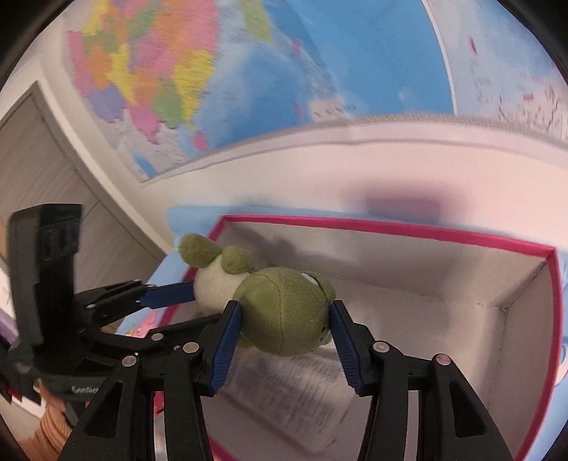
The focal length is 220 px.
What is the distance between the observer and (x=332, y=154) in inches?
6.54

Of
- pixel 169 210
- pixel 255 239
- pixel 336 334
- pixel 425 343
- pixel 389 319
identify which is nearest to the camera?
pixel 336 334

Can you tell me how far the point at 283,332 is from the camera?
0.334 ft

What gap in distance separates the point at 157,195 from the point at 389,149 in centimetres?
62.8

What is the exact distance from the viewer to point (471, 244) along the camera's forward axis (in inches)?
3.51

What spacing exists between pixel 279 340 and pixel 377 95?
156 mm

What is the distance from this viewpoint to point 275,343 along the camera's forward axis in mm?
104

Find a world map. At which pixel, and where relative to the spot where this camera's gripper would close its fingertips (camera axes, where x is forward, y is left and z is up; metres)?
(249, 71), offset (0.001, 0.030, 0.178)

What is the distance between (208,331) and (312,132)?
15.7cm

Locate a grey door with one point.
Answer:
(36, 160)

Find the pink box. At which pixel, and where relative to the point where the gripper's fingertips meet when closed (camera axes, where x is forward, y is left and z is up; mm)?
[390, 229], offset (-10, -61, 48)

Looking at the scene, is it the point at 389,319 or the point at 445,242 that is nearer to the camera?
the point at 445,242

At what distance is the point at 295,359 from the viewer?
0.17 meters

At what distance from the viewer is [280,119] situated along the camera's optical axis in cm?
16.1

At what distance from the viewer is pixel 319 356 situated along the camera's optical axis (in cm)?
16.4

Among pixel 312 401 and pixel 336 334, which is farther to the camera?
pixel 312 401

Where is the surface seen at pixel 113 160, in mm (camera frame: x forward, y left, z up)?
(577, 645, 330)

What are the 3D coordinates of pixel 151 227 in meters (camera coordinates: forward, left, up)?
(1.217, 0.869, 0.141)

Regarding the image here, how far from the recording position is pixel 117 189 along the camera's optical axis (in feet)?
3.26

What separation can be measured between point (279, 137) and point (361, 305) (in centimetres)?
16.8
